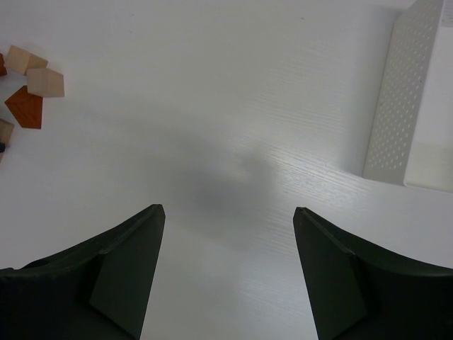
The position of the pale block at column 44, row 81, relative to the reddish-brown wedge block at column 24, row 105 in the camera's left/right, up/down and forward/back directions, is 0.034 m right, 0.028 m up and 0.010 m back.
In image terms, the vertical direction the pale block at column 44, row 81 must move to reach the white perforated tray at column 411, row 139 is down.
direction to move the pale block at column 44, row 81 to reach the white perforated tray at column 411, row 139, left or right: right
